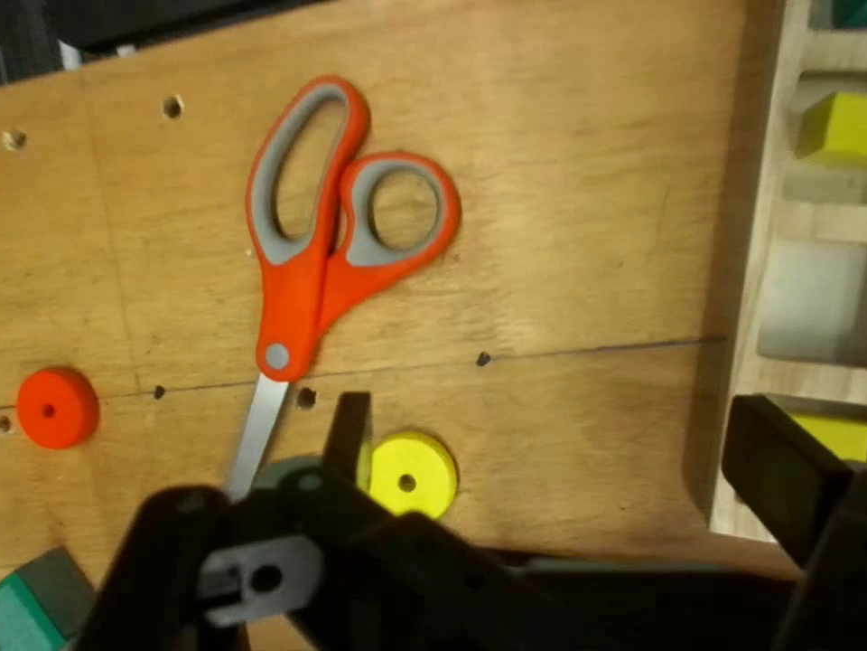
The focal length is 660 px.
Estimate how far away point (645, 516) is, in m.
0.250
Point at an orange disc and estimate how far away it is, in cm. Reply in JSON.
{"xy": [57, 403], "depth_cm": 29.6}
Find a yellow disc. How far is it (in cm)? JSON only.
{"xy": [414, 468], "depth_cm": 25.7}
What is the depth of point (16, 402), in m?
0.302
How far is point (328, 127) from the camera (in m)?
0.254
